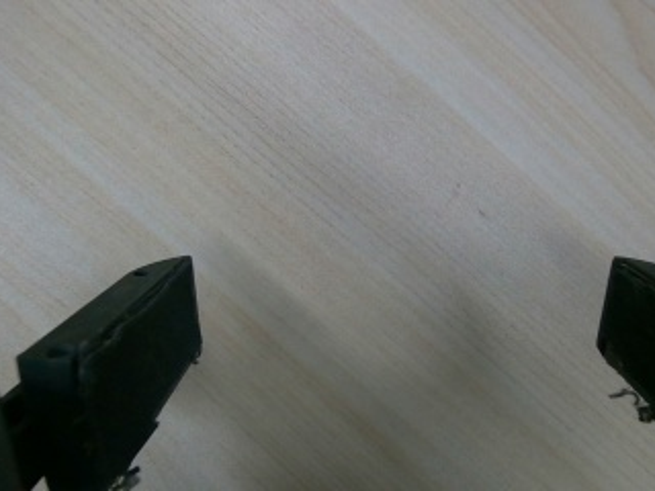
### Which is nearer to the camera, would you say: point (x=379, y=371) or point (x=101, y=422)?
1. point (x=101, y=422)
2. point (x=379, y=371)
1.

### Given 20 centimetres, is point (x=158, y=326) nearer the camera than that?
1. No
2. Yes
2.

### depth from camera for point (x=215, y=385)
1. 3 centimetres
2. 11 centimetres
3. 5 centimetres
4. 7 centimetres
2.

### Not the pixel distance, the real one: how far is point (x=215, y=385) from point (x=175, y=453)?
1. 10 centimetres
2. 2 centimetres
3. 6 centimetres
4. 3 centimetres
2.

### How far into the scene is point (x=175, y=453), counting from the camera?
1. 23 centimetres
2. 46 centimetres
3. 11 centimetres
3.

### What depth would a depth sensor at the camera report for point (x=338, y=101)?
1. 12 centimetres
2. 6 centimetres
1.

